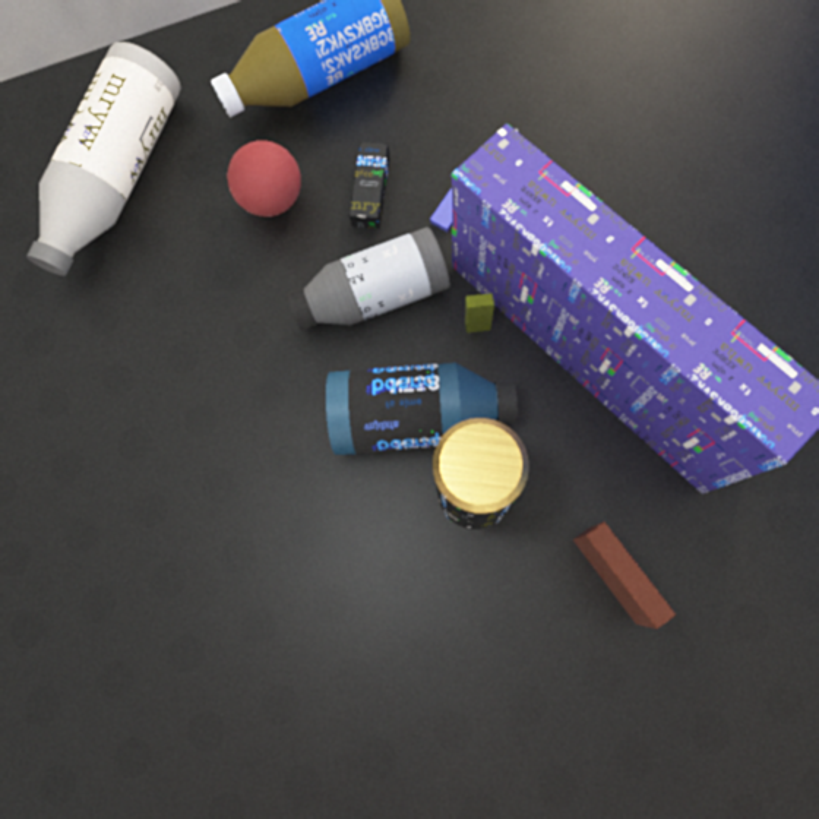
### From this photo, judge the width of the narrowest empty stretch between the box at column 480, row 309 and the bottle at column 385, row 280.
1.0 inches.

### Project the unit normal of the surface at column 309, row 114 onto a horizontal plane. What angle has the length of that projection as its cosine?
90 deg.

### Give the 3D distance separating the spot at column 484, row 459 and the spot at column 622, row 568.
5.2 inches.

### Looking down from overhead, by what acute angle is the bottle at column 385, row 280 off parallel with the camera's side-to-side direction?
21 deg.

